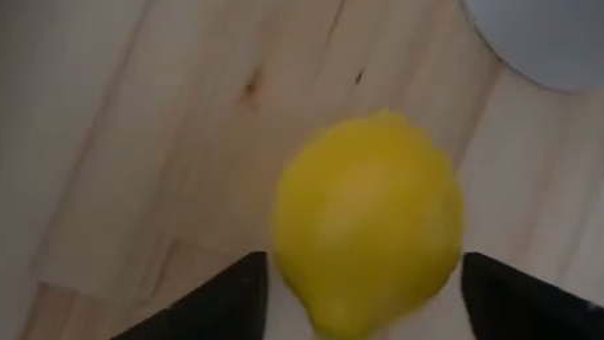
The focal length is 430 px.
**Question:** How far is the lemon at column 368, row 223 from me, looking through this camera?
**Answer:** 94 mm, roughly.

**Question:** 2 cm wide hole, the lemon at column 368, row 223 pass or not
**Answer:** No

